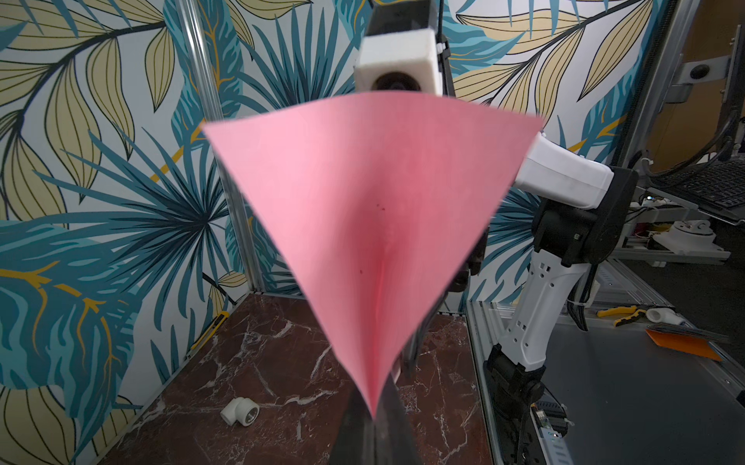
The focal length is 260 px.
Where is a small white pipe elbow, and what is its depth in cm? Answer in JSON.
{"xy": [240, 410], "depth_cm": 52.3}
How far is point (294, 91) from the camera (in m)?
0.68
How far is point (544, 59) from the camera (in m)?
0.56
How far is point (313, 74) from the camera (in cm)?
64.9
